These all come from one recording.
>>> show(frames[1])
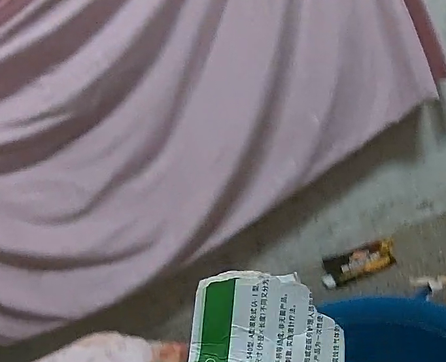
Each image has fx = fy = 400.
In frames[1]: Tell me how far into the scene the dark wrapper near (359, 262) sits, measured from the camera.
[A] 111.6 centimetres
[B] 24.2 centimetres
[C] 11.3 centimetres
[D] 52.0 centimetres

A

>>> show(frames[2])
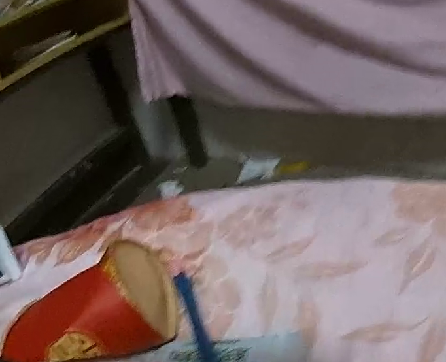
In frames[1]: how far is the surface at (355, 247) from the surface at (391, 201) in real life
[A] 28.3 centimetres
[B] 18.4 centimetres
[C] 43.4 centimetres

B

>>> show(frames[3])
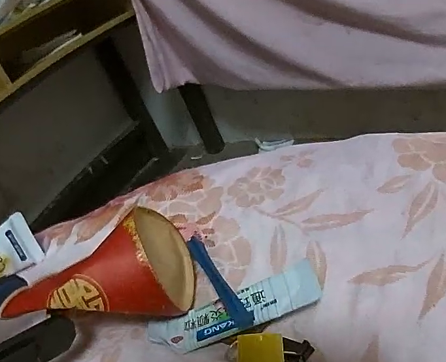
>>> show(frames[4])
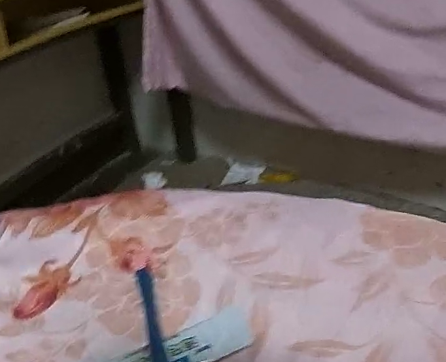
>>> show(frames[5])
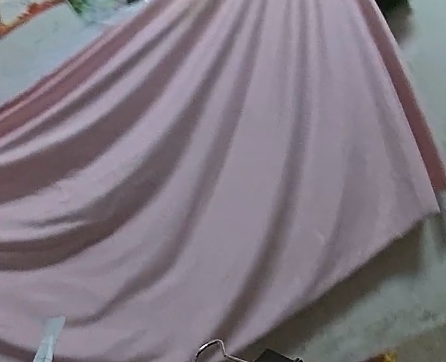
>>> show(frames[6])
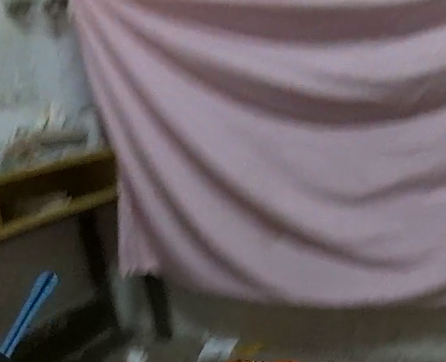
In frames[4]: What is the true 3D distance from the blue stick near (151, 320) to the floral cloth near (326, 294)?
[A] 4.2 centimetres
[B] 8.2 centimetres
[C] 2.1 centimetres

B

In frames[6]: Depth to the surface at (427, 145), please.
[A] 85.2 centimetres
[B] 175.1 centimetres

A

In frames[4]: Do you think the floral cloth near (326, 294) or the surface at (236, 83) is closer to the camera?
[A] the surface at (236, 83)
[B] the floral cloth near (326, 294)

B

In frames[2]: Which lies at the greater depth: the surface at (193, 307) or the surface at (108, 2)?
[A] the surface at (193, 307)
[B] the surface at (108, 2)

B

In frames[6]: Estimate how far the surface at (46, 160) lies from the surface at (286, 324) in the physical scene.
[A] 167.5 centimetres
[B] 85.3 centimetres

B

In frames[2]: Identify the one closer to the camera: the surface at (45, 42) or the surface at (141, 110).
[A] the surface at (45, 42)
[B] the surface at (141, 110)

A

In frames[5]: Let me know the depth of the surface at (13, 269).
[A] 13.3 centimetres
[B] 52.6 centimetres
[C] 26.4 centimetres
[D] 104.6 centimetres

D

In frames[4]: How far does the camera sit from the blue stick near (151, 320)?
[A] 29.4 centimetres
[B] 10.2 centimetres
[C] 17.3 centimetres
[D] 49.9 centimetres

C

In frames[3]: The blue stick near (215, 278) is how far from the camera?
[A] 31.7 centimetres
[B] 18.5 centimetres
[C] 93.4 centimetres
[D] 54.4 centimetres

B

